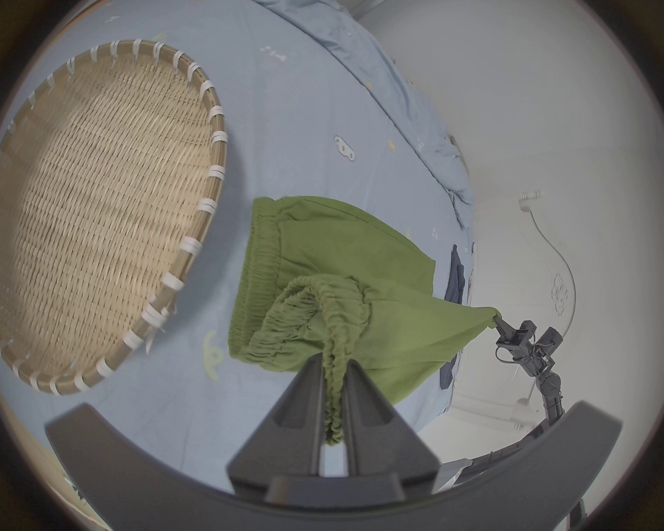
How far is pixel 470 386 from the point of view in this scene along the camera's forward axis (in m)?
0.685

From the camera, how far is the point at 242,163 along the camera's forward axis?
171mm

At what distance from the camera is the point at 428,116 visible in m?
0.484

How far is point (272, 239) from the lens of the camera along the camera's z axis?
17.8 centimetres

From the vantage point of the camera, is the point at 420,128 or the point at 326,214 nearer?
the point at 326,214

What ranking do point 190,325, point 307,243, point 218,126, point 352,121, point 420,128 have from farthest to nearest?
point 420,128
point 352,121
point 307,243
point 190,325
point 218,126

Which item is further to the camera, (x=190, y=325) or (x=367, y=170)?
(x=367, y=170)

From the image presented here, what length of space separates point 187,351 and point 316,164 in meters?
0.278

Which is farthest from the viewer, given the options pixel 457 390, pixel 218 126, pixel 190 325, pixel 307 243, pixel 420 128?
pixel 457 390

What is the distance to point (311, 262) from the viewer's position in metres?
0.200

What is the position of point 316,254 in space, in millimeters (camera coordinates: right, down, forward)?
(-17, -13, 208)

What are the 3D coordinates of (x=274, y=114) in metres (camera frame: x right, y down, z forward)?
(-0.079, -0.208, 0.193)

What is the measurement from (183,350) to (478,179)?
1.997 meters

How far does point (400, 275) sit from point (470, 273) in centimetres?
90.4

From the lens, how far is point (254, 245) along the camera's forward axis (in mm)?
167

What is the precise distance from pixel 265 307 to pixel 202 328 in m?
0.068

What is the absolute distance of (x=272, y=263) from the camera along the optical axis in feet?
0.574

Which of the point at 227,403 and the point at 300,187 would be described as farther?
the point at 300,187

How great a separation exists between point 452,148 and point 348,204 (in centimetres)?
72.0

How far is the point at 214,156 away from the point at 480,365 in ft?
4.038

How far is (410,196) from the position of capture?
0.425 meters

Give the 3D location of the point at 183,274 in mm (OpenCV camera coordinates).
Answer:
(-86, 5, 86)

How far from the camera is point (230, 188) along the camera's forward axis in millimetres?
164
